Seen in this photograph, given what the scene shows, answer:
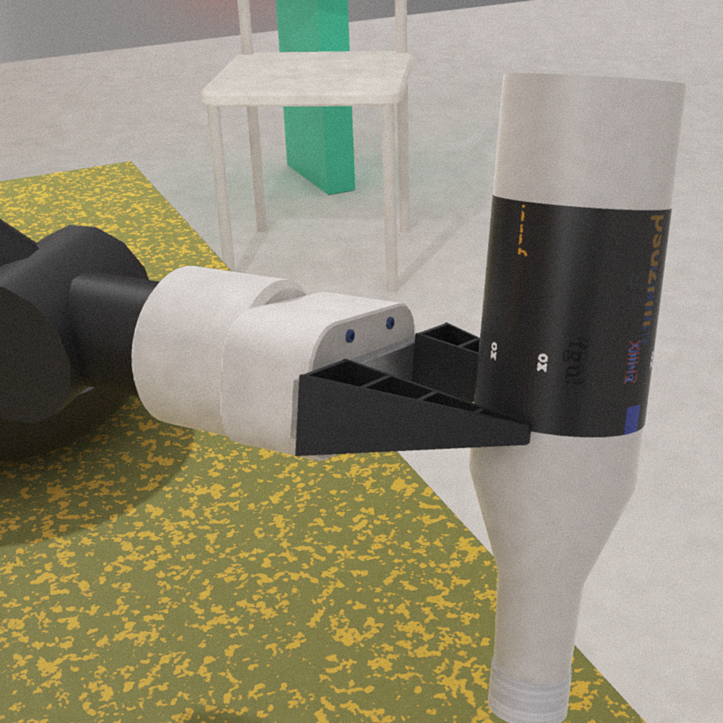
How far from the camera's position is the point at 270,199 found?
311.3 centimetres

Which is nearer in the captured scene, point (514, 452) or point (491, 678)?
point (514, 452)

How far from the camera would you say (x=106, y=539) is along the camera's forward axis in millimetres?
620

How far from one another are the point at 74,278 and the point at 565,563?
0.238 metres

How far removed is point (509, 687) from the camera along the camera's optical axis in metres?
0.400

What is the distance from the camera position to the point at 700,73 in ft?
14.059

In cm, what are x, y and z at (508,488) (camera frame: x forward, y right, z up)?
(37.0, 5.0, -4.3)

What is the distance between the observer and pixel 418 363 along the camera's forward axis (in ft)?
1.457

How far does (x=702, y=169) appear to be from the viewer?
3219 mm

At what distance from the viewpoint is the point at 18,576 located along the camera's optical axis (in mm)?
593

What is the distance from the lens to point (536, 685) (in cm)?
39.6

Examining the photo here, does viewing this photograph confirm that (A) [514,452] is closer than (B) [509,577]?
Yes

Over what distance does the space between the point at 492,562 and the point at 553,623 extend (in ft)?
0.652

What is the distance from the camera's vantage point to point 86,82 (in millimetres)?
4521

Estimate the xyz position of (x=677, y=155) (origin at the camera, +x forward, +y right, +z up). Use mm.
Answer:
(356, 103, 67)

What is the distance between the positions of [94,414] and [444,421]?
0.362 meters

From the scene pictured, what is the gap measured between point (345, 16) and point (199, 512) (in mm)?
2504

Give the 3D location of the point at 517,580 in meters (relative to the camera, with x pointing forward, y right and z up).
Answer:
(0.389, 0.056, -0.078)

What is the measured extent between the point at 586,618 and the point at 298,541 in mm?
983

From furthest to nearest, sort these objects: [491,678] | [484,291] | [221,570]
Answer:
[221,570] > [491,678] > [484,291]

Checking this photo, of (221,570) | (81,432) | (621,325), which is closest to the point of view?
(621,325)

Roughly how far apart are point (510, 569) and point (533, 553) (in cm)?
1.4
